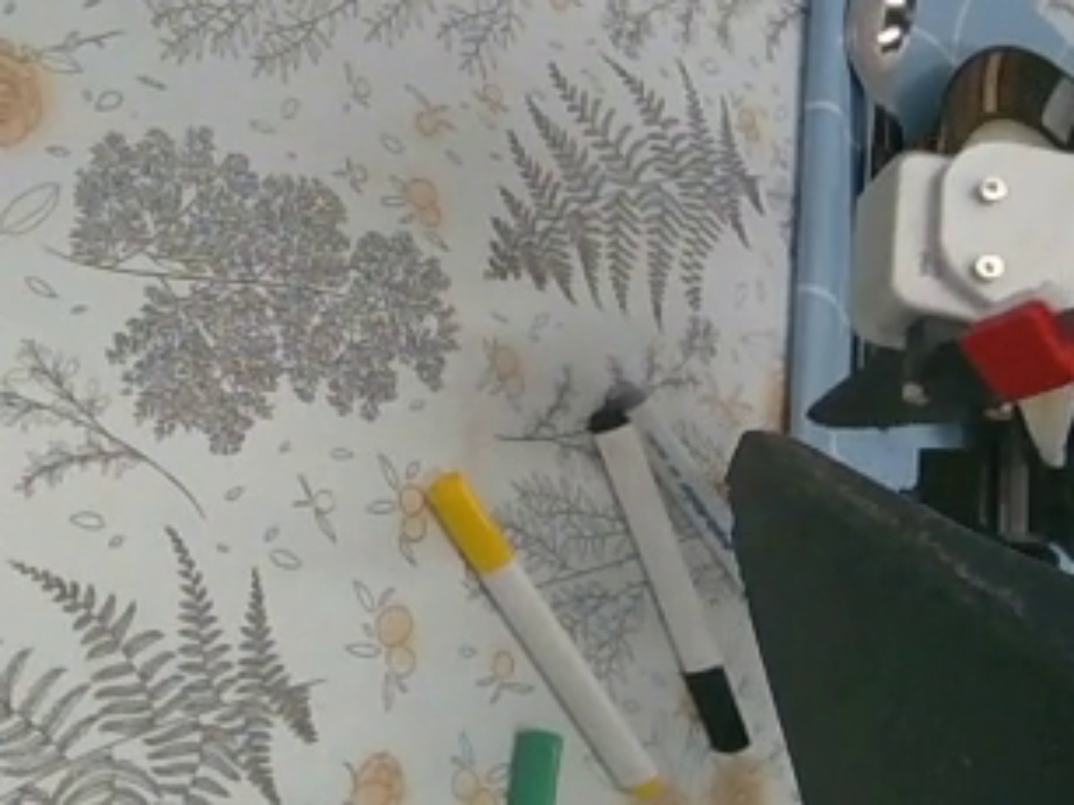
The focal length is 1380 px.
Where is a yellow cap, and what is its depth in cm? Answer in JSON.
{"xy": [449, 491], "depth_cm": 40.3}
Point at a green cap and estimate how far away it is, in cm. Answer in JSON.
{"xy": [533, 771], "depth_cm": 40.0}
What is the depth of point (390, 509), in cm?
39.7
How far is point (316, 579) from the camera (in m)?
0.377
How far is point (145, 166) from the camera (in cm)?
37.2
